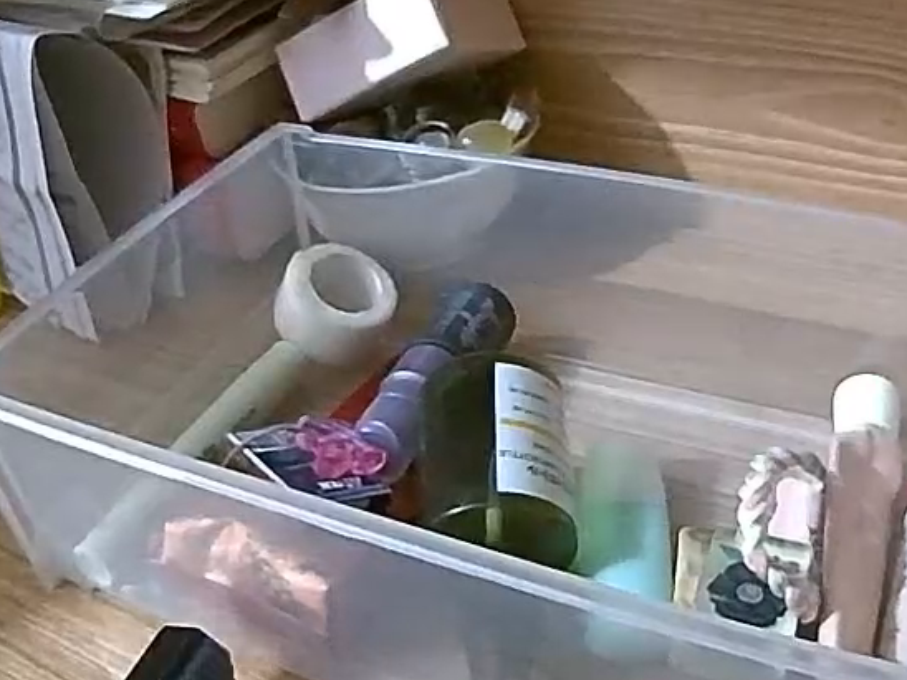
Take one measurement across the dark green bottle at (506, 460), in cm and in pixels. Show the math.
Actual size ≈ 3.9 cm
Endpoints: (421, 460), (573, 460)
Apparent size = 573 − 421 = 152 px
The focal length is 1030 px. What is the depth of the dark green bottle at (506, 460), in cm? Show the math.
Distance = focal length × actual size ÷ apparent size = 1030 × 3.9 ÷ 152 = 26.4 cm
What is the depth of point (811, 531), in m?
0.25
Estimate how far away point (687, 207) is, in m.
0.30
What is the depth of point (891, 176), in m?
0.39
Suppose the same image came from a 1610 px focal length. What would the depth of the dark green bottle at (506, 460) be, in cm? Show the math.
Distance = focal length × actual size ÷ apparent size = 1610 × 3.9 ÷ 152 = 41.3 cm
